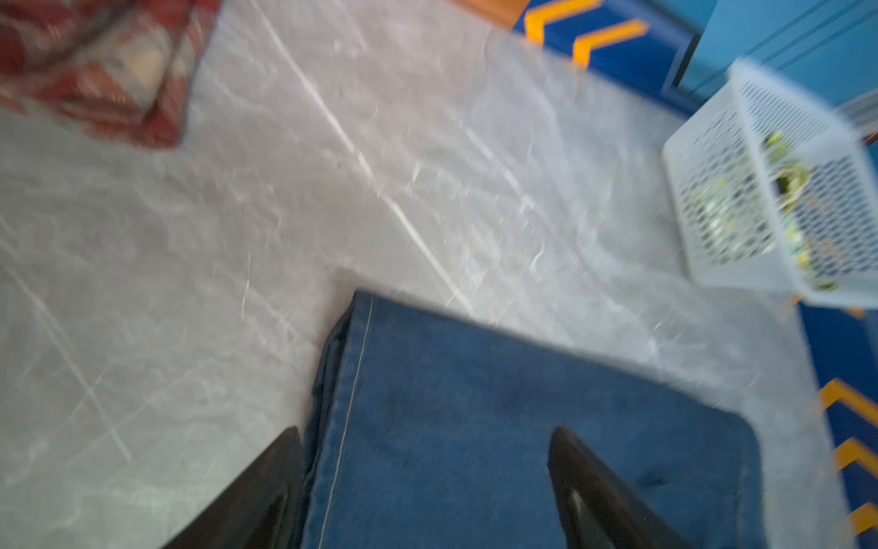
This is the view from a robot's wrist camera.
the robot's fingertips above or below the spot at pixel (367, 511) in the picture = above
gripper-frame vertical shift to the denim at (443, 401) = down by 10.2 cm
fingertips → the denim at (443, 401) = 14.8 cm
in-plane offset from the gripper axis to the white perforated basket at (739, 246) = right by 35.0 cm and down by 4.4 cm
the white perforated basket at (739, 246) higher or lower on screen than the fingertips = higher
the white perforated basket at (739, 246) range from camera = 34.1 cm
